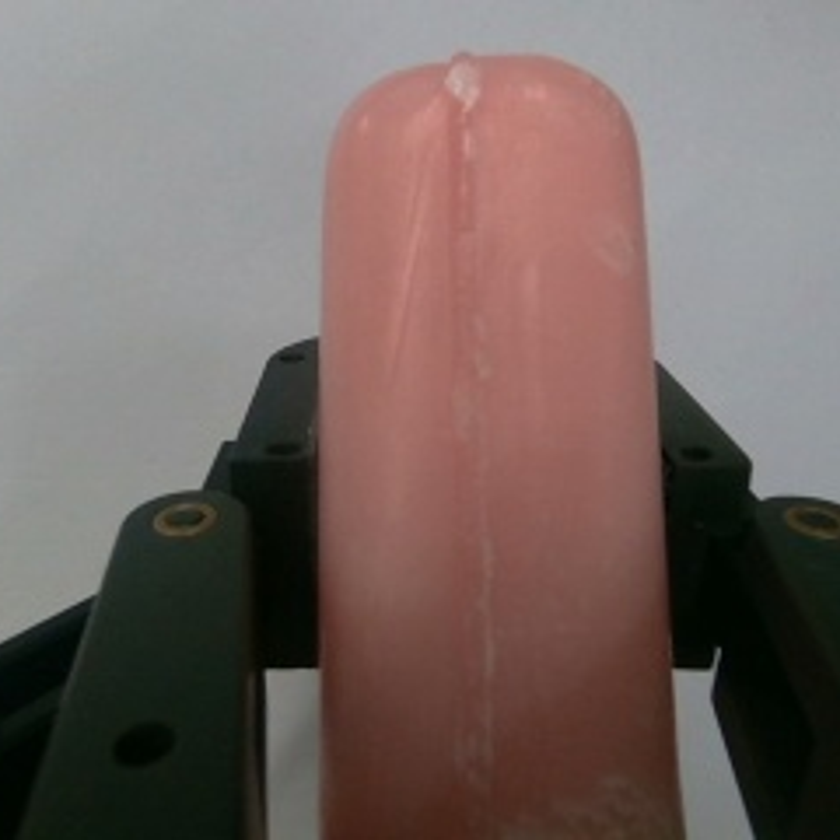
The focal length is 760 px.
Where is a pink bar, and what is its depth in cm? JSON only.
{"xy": [495, 565], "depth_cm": 6.8}
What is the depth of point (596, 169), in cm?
7.5
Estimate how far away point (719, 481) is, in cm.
7.7
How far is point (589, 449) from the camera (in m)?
0.070
